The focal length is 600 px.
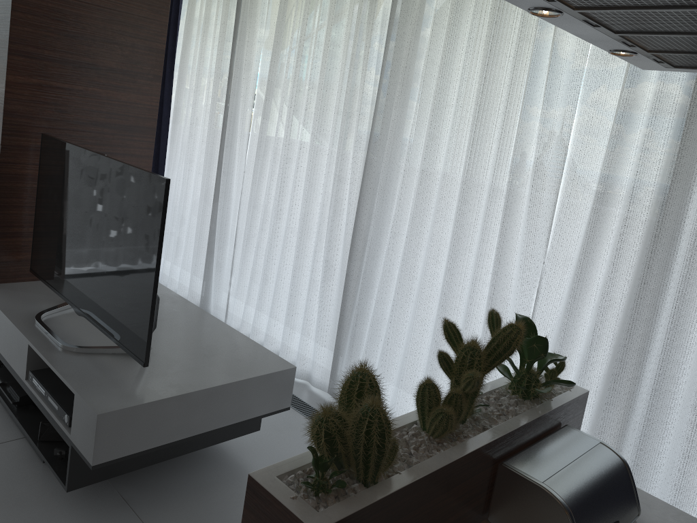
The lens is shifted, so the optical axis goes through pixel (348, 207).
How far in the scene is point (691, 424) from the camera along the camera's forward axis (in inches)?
82.8

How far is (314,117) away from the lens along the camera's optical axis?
3502 millimetres

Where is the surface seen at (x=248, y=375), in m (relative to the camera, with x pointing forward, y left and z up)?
(2.46, 0.41, -0.69)

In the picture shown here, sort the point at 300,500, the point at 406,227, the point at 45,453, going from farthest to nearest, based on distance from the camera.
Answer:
the point at 406,227
the point at 45,453
the point at 300,500

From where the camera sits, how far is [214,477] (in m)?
2.59

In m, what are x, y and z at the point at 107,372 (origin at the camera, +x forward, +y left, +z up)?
(2.29, 0.92, -0.63)

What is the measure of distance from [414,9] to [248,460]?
2.28m

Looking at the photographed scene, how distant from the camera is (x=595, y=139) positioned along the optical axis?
2.40 metres

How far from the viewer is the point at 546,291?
2.52m

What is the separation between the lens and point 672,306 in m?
2.18

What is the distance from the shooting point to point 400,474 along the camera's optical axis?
111 cm

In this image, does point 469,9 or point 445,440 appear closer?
point 445,440

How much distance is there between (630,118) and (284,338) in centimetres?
234

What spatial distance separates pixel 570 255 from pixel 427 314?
793mm

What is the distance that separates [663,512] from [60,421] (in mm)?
1990

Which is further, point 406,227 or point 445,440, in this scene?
point 406,227

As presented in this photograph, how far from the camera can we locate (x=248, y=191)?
404 cm

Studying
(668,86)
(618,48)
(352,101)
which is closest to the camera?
(618,48)

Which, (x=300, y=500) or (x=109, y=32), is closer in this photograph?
(x=300, y=500)

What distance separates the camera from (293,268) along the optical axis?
3.63m

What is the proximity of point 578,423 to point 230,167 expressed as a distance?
3021 mm

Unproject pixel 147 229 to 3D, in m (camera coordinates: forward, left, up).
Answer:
(2.19, 0.73, -0.08)

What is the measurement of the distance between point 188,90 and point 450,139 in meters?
2.51
